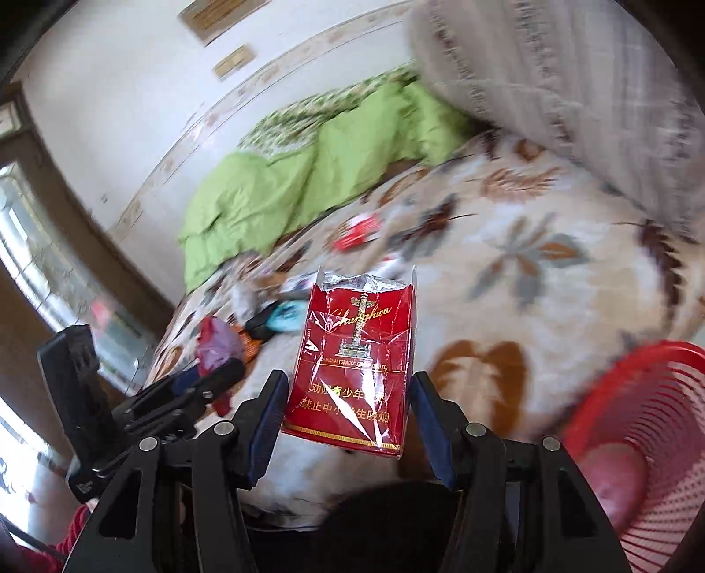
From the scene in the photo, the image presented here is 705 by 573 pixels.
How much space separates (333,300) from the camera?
0.126 meters

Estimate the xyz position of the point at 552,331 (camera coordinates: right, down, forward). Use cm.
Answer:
(18.2, 2.4, 18.9)

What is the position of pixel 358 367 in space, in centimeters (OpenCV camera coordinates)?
(0.4, 2.6, 11.1)

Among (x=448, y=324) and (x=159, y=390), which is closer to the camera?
(x=159, y=390)

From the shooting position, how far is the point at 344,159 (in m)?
0.676

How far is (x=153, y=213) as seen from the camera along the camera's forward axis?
1.031 m

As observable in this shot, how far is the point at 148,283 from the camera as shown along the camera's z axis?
3.790 feet

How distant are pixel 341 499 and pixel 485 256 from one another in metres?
0.316

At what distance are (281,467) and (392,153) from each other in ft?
2.439

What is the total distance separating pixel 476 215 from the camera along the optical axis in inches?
14.31

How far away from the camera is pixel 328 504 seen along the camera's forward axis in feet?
0.753

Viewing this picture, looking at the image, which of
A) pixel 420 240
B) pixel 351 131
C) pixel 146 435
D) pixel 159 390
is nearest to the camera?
pixel 146 435

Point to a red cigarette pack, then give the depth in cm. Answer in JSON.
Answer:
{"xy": [353, 366], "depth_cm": 11.1}

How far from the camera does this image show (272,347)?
0.408 metres

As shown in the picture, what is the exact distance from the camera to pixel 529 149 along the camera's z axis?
407mm

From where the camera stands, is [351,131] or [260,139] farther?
[260,139]

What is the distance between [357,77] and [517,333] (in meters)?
1.049

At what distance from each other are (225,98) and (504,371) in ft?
3.996
